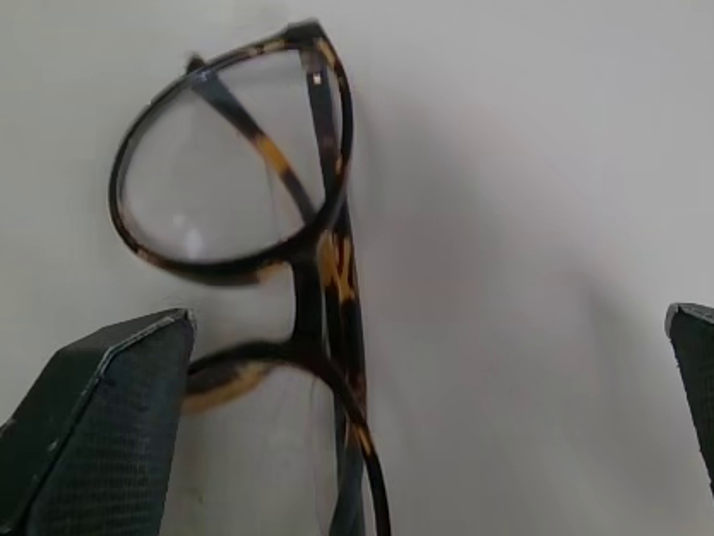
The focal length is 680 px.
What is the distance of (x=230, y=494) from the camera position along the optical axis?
0.116 m

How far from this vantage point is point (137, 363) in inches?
3.12

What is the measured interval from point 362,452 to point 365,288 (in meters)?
0.034

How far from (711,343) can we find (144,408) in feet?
0.239

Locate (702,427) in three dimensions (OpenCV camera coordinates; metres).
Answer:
(0.047, 0.022, 0.090)

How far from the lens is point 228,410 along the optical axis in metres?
0.122

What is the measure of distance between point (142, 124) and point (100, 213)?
24 mm

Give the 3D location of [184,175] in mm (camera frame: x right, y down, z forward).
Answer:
(-36, -19, 142)

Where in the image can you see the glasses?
(336,279)

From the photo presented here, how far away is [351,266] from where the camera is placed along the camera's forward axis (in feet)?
0.464

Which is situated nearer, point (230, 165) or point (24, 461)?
point (24, 461)

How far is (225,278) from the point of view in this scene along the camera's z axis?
5.27 inches

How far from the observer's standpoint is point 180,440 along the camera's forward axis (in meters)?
0.118

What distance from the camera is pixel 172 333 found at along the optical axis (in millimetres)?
92

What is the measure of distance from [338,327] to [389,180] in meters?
0.039

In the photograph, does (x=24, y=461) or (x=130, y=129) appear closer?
(x=24, y=461)

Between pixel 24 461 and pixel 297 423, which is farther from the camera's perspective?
pixel 297 423

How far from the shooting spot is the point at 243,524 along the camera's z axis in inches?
4.49
